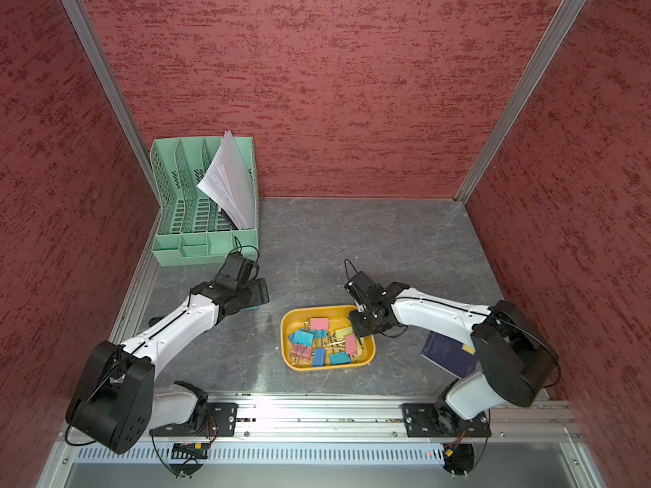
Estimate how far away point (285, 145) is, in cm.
107.7
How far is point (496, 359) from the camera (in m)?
0.448
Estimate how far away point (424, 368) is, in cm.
83.8
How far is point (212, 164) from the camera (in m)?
0.925
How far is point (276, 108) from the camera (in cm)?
96.7
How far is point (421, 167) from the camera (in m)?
1.154
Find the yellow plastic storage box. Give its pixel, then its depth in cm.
(312, 337), 83.8 cm
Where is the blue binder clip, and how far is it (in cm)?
(319, 354), 83.5 cm
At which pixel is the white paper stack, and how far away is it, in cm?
(229, 181), 95.8 cm
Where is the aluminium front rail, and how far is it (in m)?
(363, 419), 0.769 m
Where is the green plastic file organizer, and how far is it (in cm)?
(207, 187), 90.1 cm
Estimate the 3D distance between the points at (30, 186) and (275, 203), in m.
0.741
